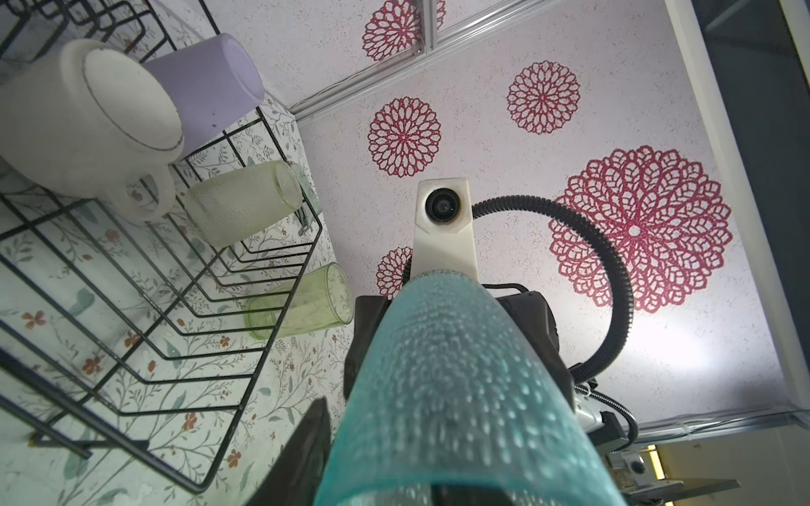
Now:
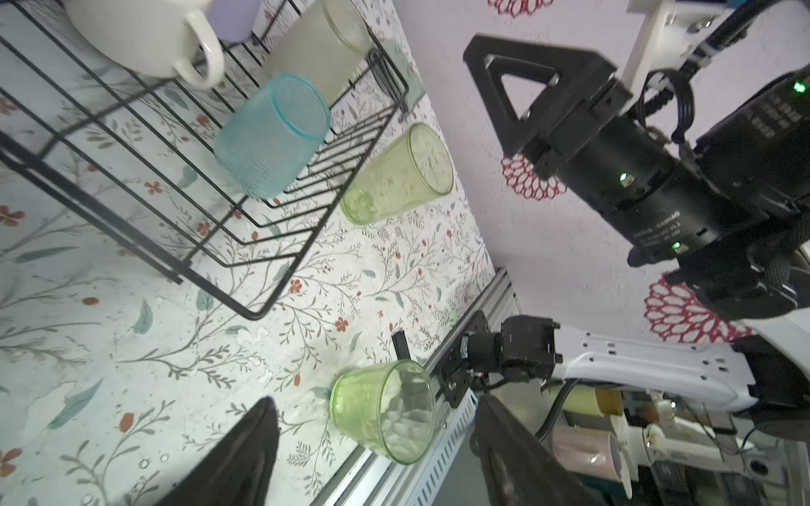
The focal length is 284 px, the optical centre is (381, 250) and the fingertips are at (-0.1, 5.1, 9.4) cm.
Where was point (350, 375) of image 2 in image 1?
out of view
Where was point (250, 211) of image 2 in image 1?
[152, 337]
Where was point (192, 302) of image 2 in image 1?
[58, 470]
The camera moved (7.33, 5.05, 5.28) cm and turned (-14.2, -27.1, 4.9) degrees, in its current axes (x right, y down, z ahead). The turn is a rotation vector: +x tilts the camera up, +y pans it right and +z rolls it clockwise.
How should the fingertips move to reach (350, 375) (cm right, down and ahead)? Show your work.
Same point in image 1: out of view, so can't triangulate
Depth ≈ 30.4 cm
Right of the camera ≈ -3.3 cm
Down from the camera ≈ 12.6 cm
From the fingertips = (right, down, depth) - fingertips = (-3.3, 12.6, 30.4) - (-0.1, 5.1, 9.4) = (-3.2, 7.5, 21.0) cm
Would the fingertips close on that exact spot? no
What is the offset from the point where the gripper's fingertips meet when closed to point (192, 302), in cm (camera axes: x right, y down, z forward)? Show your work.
Same point in image 1: (58, 470)
Lens distortion: small
Without the rotation = (58, 470) rotated by (14.2, 27.1, -4.9) degrees = (297, 345)
Disparity in x = 297 - 192 = 105 px
Pixels from centre = 297 - 381 = -84 px
Depth = (focal length * move right - pixels from centre * move ahead) / disparity = (284 * 7.33 - (-84) * 5.28) / 105 = (2081.72 - (-443.52)) / 105 = 2525.24 / 105 = 24.0 cm
Right of the camera ≈ -16.0 cm
Down from the camera ≈ 4.1 cm
From the fingertips = (right, down, depth) - fingertips = (-16.0, 4.1, 24.0) - (-0.1, 5.1, 9.4) = (-15.9, -1.0, 14.6) cm
Would the fingertips close on that exact spot? no
